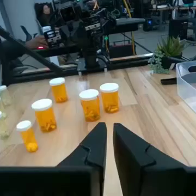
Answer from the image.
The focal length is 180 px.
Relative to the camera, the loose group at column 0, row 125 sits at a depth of 391 mm.
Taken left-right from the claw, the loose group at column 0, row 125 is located 223 mm left.
